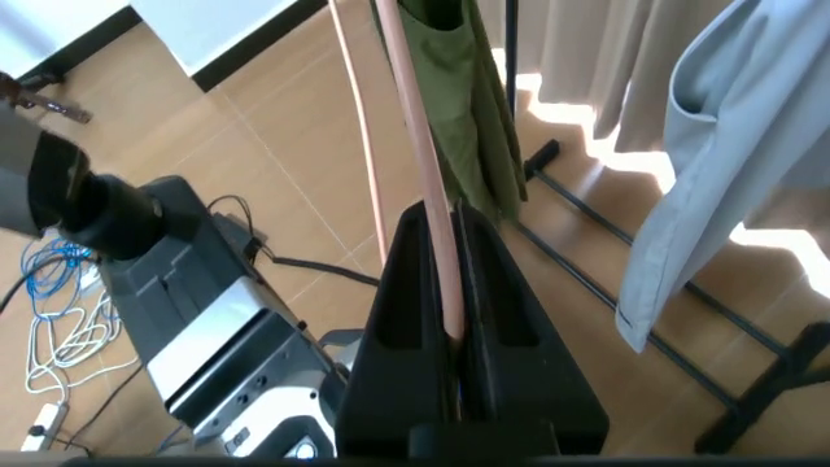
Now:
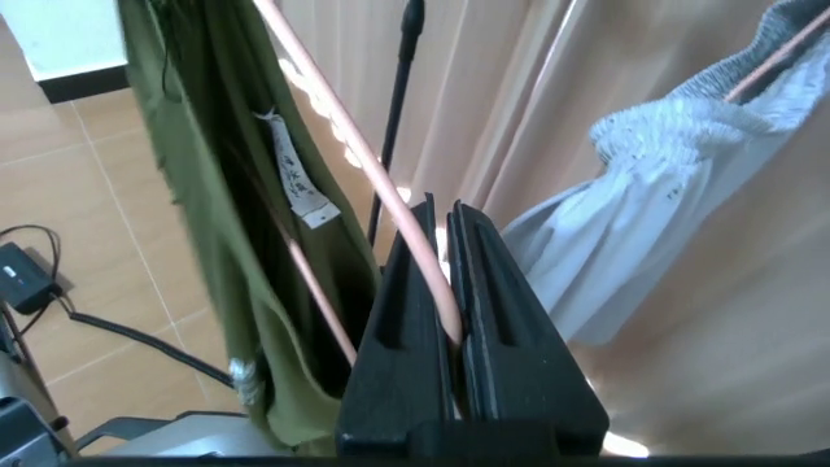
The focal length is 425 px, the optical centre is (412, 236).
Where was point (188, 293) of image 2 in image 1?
[354, 225]
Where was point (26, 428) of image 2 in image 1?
[282, 330]
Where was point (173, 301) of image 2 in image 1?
[344, 234]
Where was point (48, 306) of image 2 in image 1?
[256, 255]
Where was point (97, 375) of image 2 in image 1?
[306, 303]
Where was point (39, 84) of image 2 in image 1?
[192, 79]
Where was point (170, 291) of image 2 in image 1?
[339, 226]
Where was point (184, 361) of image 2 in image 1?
[367, 281]
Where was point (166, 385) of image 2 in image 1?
[359, 303]
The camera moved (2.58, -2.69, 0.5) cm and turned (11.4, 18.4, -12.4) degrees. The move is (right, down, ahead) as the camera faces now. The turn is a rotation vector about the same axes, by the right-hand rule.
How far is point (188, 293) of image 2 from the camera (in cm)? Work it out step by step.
In image 1: (354, 225)
Lens distortion: small
Without the rotation = (354, 225) rotated by (-11.4, -18.4, 12.4) degrees = (197, 284)
Parallax in x = 197 − 188 = 9 px, too small to triangulate
Depth by eye ≈ 118.5 cm
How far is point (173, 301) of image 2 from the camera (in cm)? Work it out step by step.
In image 1: (344, 234)
Lens distortion: small
Without the rotation = (344, 234) rotated by (-11.4, -18.4, 12.4) degrees = (182, 291)
Parallax in y = 291 − 301 = -10 px
Pixels from centre = 291 − 236 = 55 px
Depth = (focal length × move down − pixels from centre × move ahead) ÷ parallax = (425 × (-2.69) − 55 × 0.5) ÷ (-10) = (-1143.25 − 27.5) ÷ (-10) = -1170.75 ÷ (-10) = 117.1 cm
